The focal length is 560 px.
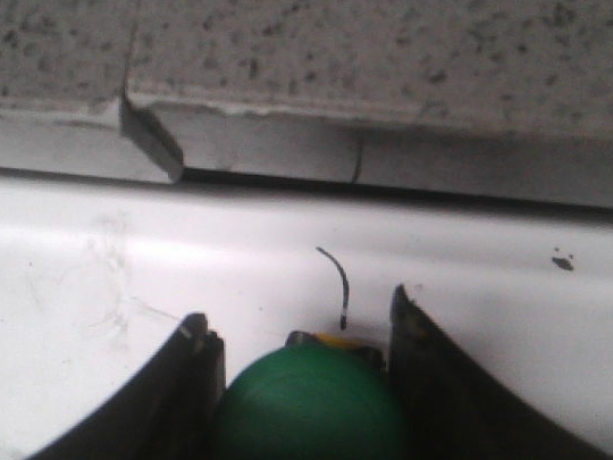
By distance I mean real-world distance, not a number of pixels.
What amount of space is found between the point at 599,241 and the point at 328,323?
0.092 metres

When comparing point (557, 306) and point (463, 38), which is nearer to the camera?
point (463, 38)

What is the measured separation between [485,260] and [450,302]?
1.8 centimetres

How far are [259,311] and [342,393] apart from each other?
89 mm

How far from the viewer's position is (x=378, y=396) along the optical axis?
0.329 ft

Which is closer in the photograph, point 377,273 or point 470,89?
point 470,89

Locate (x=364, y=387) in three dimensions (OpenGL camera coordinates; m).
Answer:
(0.010, -0.028, -0.101)

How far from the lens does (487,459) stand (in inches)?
2.62

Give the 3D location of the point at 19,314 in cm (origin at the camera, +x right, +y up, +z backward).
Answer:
(-9.6, -2.8, -18.8)

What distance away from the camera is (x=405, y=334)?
0.334 ft

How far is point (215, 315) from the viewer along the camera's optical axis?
186 millimetres

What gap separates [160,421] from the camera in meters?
0.076

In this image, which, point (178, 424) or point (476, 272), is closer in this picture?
point (178, 424)

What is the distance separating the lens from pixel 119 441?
71 millimetres

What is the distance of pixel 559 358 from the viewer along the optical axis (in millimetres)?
180

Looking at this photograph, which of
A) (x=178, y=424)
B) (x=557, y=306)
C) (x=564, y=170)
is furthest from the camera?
(x=557, y=306)

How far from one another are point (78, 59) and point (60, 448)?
6.6cm

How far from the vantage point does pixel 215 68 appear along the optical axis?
0.324ft

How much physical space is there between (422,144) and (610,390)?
12.0 centimetres

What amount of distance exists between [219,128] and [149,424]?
2.18 inches

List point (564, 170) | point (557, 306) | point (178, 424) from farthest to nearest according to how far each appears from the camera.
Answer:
1. point (557, 306)
2. point (564, 170)
3. point (178, 424)

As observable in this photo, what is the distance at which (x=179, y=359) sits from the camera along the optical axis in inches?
3.64

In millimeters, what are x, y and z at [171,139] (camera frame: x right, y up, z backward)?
(-29, 19, -117)
